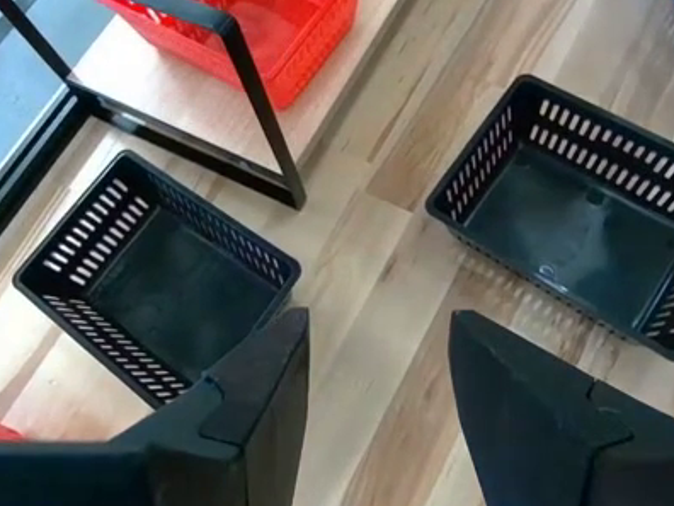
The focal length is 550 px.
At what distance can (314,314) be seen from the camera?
37.1 centimetres

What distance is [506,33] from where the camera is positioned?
1.393 ft

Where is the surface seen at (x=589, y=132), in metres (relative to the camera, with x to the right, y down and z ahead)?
(0.159, -0.076, 0.344)

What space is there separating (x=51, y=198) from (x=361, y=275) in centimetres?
25.7

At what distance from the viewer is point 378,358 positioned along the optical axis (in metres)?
0.356

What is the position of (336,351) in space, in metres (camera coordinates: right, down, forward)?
(-0.001, 0.064, 0.361)

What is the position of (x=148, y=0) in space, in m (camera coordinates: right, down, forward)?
(-0.083, -0.111, 0.239)

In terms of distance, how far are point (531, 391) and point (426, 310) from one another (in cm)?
29.2

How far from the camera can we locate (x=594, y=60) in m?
0.405

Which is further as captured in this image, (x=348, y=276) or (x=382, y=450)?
(x=348, y=276)

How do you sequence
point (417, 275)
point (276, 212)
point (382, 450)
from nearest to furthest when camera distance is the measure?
point (382, 450)
point (417, 275)
point (276, 212)

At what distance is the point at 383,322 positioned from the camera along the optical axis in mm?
363

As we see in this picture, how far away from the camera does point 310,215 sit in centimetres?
39.6

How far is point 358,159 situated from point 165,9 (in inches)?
7.70

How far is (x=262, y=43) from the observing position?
40.7cm

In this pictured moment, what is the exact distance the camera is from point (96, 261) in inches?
15.48

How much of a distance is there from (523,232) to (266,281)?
0.176 metres

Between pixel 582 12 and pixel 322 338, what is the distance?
31.9 centimetres

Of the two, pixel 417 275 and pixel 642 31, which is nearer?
pixel 417 275

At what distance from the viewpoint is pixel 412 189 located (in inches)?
15.42

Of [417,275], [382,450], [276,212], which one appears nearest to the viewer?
[382,450]

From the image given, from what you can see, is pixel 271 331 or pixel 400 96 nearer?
pixel 271 331

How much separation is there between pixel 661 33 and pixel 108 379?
472 millimetres
